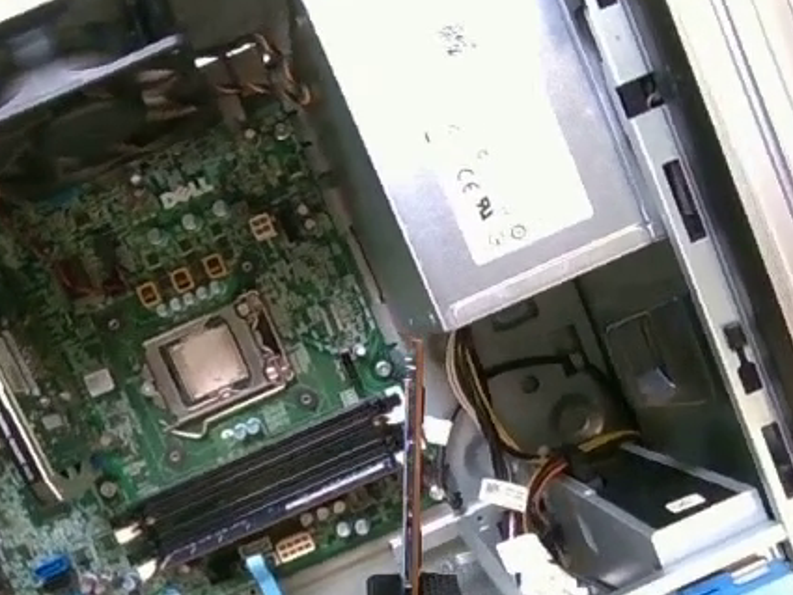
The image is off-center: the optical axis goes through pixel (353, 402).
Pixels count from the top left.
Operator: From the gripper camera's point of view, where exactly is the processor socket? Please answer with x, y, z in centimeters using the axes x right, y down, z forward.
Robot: (-6.7, -2.1, 37.9)
